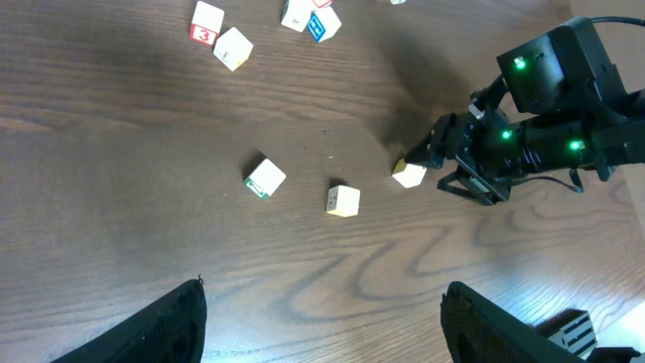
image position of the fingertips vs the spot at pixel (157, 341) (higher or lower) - higher
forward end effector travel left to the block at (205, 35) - 13 in
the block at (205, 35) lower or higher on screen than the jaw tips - higher
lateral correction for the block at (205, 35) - left
